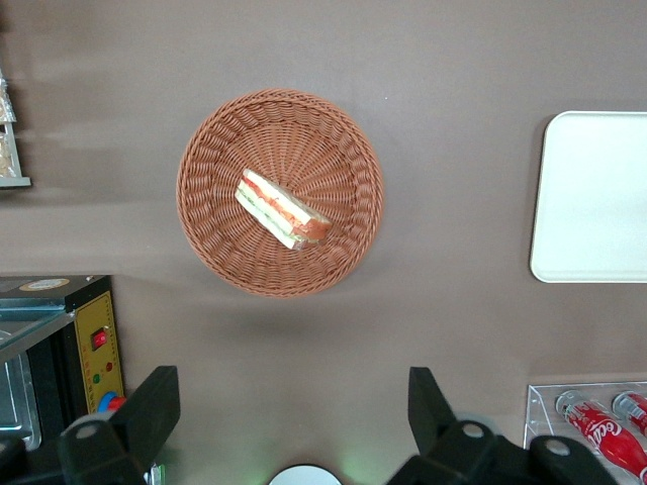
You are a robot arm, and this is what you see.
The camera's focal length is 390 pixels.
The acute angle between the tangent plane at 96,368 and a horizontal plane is 89°.
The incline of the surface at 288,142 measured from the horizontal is 3°.
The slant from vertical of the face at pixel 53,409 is 85°.
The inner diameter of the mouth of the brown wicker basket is 27.4 cm.
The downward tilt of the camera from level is 79°.
